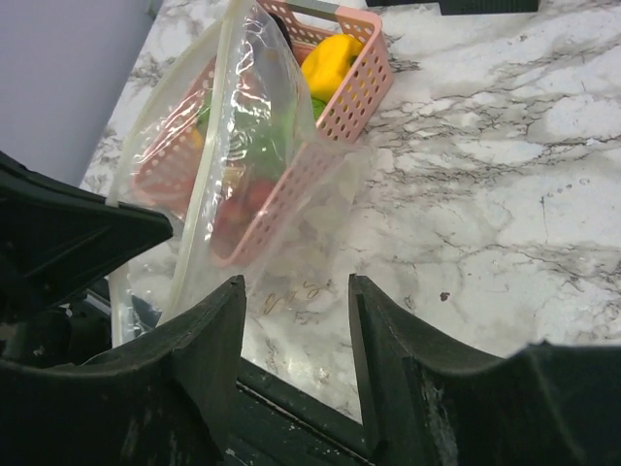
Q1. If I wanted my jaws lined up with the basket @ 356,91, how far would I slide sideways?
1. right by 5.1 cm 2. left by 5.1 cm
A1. 1

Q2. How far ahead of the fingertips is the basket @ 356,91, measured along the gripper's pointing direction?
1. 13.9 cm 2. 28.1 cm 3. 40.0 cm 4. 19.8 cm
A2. 2

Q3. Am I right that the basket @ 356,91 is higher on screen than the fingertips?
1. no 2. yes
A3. 2

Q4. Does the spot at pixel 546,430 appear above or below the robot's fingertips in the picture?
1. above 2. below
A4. 2

